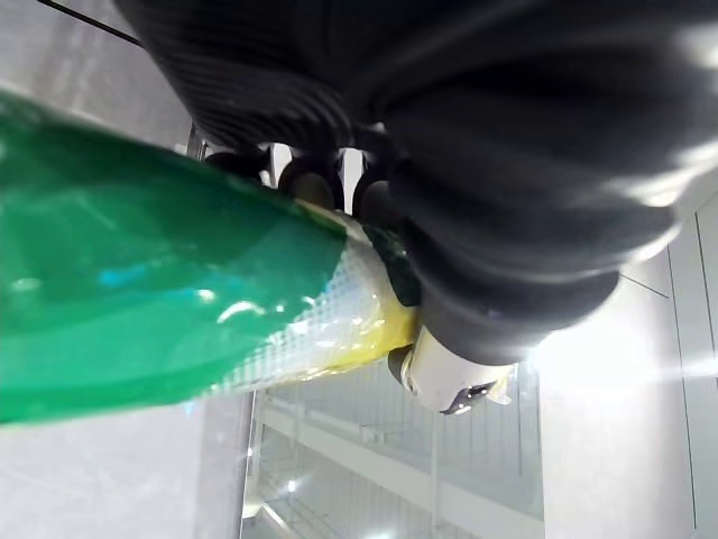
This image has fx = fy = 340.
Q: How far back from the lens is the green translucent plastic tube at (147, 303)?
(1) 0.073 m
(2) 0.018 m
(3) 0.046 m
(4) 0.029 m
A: (3) 0.046 m
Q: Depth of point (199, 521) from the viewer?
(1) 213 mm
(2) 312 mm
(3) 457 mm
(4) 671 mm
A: (2) 312 mm
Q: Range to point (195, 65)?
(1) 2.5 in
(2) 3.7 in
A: (1) 2.5 in
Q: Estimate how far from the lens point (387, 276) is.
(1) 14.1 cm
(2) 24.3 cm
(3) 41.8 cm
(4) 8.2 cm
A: (4) 8.2 cm
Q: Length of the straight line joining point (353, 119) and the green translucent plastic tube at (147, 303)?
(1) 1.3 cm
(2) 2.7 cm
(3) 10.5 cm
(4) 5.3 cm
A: (4) 5.3 cm
